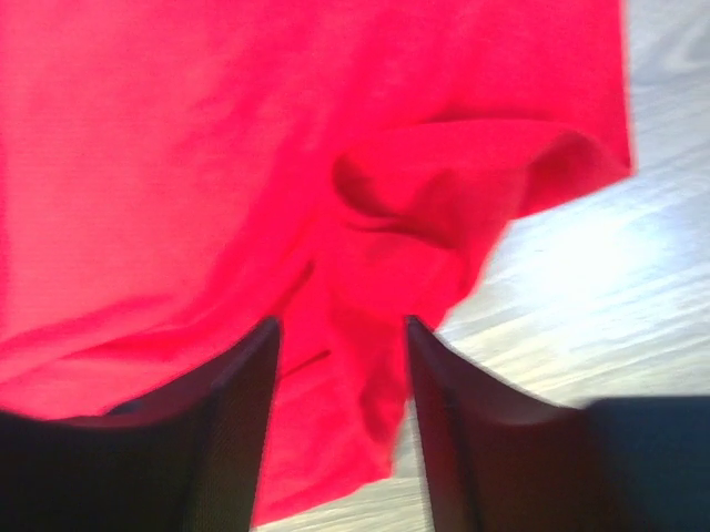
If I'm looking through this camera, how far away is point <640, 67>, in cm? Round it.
Roughly 18 cm from the viewpoint.
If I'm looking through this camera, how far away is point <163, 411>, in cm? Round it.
Point <163, 411> sits about 7 cm away.
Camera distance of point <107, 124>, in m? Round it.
Point <107, 124> sits about 0.23 m away.
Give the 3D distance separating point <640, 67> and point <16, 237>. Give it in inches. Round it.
Approximately 14 in.
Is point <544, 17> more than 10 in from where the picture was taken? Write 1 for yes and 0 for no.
0
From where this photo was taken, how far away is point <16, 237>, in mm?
Point <16, 237> sits about 272 mm away.
